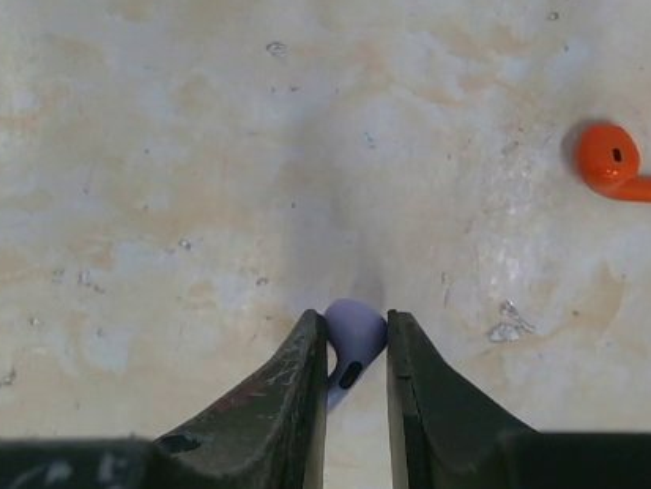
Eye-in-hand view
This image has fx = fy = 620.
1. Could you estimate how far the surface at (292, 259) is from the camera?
165 millimetres.
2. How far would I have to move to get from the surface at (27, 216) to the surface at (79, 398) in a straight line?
52 millimetres.
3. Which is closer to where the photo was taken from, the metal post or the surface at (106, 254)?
I can't spot any metal post.
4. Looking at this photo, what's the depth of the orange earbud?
143 millimetres.
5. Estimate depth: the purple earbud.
136 millimetres.
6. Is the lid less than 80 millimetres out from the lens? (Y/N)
I can't tell, because I don't see any lid.
